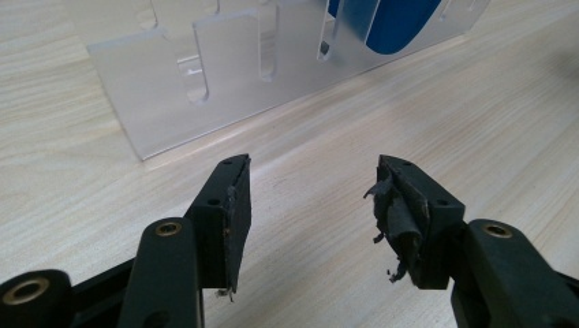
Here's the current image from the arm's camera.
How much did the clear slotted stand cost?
The photo can't tell us what the stand cost.
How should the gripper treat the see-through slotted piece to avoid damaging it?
Gently, without scratching or bending it
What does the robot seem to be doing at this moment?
Holding its gripper open near a slotted stand
how far away is the spot at (396,21) from the camera in this shot
Measure in cm.
It's about 16.4 cm away.
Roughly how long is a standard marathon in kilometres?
About 42 kilometres
